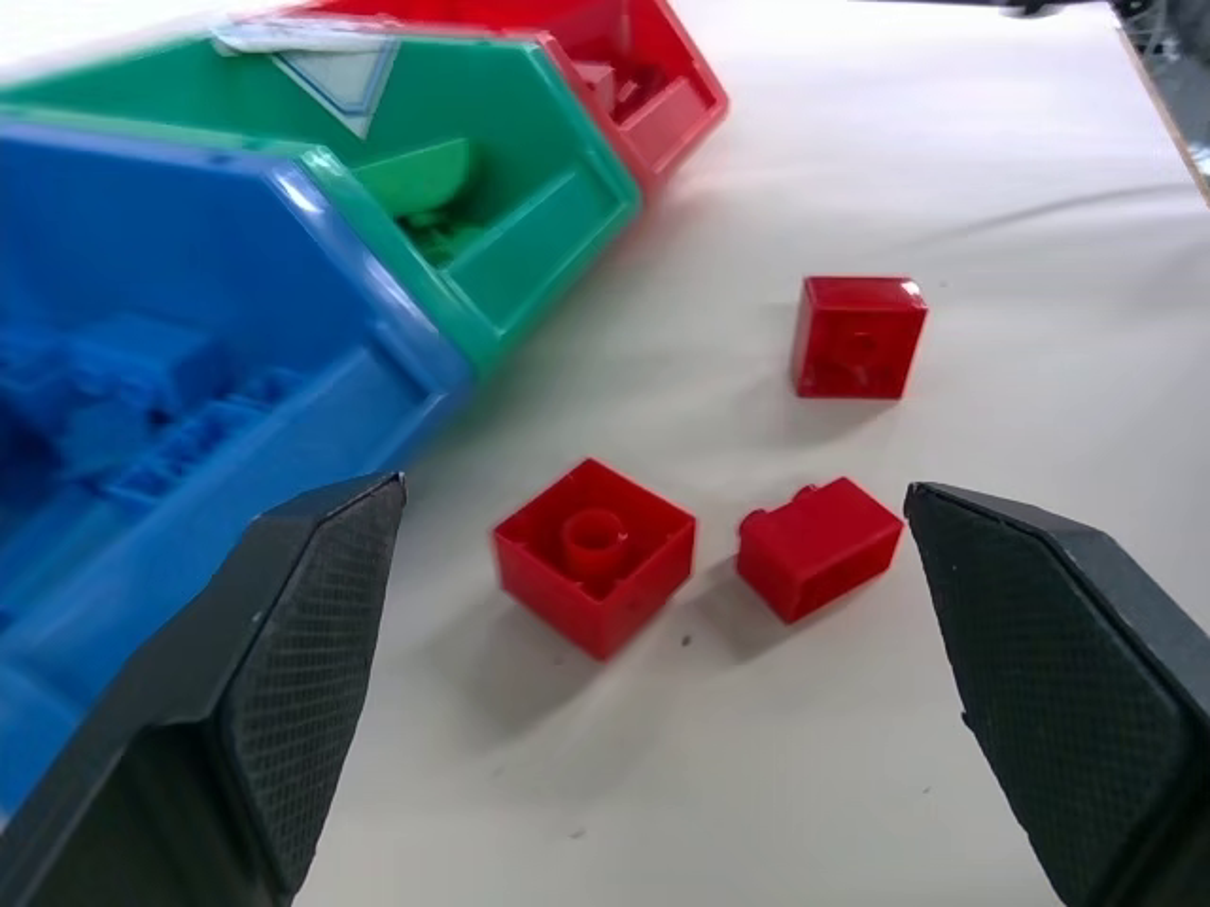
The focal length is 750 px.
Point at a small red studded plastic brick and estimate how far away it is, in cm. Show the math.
Pixel: (594, 556)
Endpoints: (537, 499), (661, 607)
Size in the image = √((661 − 537)² + (607 − 499)²) = 164 px
Actual size ≈ 3.6 cm
Distance = focal length × actual size ÷ size in the image = 750 × 3.6 ÷ 164 = 16.5 cm
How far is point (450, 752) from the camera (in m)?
0.15
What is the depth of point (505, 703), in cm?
15.6
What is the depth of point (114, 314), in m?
0.22
